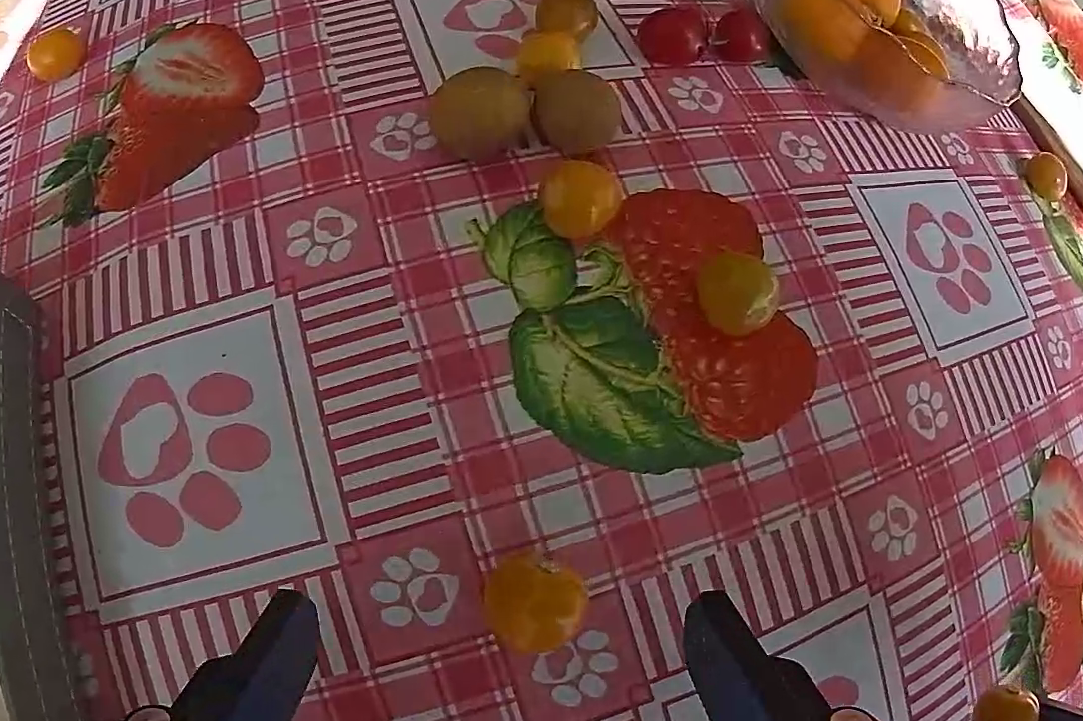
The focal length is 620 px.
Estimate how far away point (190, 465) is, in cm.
13.8
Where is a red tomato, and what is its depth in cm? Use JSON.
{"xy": [673, 37], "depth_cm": 16.5}
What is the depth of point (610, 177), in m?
0.147
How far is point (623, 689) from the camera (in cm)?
13.4
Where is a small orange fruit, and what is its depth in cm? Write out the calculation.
Position in the image: (534, 599)
Edge pixels: (484, 604), (585, 604)
Span in the image = 585 - 484 = 101 px
True span ≈ 2.1 cm
Depth = focal length × true span / span in the image = 620 × 2.1 / 101 = 12.9 cm
